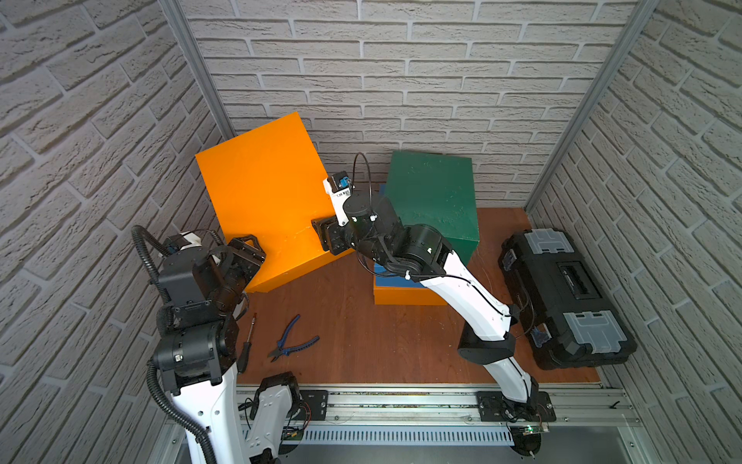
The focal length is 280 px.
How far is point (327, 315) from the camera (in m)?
0.919
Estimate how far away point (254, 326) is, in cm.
88.9
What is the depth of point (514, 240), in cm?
91.7
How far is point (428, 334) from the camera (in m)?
0.884
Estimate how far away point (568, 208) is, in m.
1.009
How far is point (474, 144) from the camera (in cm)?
104.9
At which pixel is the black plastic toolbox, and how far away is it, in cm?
(564, 315), 73.9 cm
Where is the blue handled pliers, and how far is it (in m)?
(279, 350), 0.837 m
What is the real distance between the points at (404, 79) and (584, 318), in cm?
84.8
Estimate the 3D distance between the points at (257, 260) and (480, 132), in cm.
87.9
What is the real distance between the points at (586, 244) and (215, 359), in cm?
105.7
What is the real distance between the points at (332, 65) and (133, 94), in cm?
49.2
